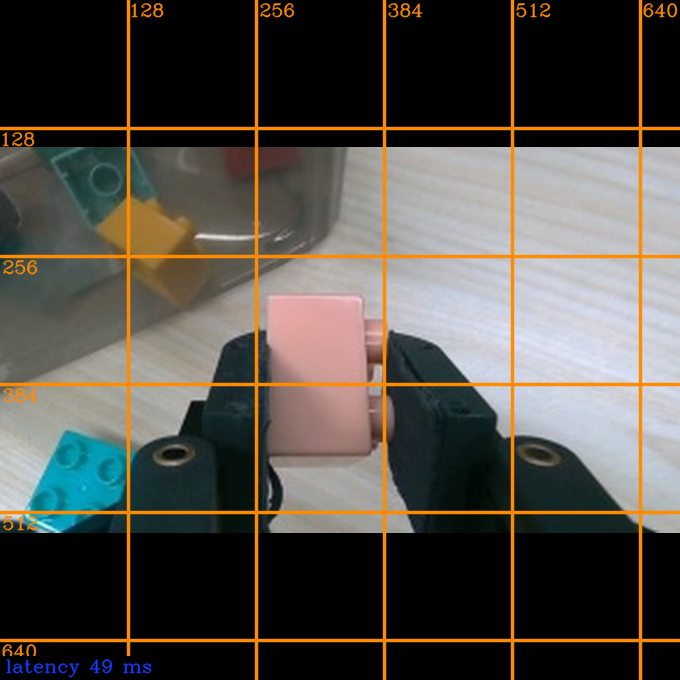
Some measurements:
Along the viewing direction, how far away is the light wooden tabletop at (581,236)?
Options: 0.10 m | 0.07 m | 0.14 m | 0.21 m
0.21 m
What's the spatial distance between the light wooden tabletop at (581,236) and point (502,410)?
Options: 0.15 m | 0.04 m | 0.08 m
0.08 m
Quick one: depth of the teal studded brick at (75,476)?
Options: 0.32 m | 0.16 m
0.16 m
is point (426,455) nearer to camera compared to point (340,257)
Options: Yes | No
Yes
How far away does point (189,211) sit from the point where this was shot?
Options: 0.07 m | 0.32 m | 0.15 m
0.15 m
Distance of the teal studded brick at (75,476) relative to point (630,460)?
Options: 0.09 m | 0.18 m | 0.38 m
0.18 m
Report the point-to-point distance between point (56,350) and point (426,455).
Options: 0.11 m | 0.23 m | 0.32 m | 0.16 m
0.16 m
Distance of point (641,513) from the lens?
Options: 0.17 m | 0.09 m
0.17 m
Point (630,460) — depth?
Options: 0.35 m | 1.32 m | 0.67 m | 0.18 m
0.18 m
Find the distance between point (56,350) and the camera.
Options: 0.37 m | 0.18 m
0.18 m
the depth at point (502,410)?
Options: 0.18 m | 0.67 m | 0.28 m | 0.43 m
0.18 m
